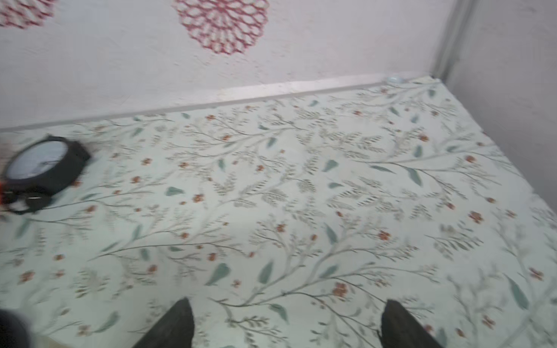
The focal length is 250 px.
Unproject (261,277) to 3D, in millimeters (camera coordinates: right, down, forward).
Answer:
(-20, 121, 319)

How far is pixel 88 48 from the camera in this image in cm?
51.7

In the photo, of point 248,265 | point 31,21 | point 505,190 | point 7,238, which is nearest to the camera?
point 248,265

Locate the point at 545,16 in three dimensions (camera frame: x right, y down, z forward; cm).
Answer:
(38.3, -21.1, 34.6)

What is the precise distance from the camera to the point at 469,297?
0.908 feet

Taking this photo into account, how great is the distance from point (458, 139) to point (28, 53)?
32.52 inches

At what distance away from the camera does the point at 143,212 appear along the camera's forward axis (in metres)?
0.403

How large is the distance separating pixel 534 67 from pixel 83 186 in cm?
75.1

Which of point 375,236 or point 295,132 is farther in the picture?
point 295,132

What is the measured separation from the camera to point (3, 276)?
36.0 cm

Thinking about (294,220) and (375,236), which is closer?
(375,236)

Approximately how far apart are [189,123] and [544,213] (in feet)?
1.961

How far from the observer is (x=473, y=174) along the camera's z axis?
379mm

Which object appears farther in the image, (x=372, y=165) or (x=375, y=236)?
(x=372, y=165)

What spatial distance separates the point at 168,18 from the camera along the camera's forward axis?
48.8cm

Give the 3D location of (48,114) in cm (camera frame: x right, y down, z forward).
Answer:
(-53.6, -12.9, 61.0)

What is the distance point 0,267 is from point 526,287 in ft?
2.218

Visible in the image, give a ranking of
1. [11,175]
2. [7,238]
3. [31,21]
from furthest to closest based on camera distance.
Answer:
[31,21], [11,175], [7,238]

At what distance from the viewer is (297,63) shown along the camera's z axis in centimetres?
56.1

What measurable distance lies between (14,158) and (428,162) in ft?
2.314

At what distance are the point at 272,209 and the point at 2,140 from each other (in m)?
0.618

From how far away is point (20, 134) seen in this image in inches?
22.37

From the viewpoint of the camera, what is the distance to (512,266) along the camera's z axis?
0.291 meters
